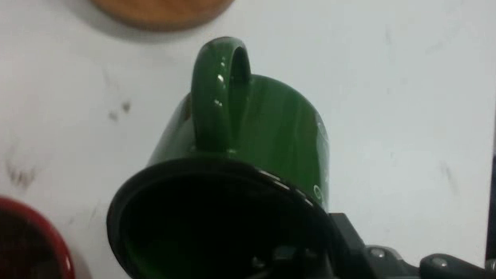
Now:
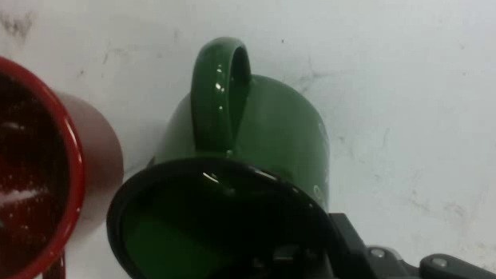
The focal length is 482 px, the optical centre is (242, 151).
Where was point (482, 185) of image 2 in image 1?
out of view
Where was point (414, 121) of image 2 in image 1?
out of view
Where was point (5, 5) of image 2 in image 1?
[15, 159]
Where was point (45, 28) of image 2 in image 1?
[47, 181]
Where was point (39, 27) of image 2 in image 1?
[41, 180]
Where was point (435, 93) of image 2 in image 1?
hidden
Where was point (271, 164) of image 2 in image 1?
moved
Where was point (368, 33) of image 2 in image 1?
hidden
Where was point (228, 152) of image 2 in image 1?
moved
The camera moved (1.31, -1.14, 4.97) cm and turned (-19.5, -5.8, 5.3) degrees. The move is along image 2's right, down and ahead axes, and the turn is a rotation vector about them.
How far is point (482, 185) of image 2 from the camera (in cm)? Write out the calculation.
In image 1: out of view, so can't triangulate
Depth by eye: about 28.6 cm
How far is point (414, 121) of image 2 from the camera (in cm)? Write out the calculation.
In image 1: out of view, so can't triangulate
Depth by eye: about 28.6 cm
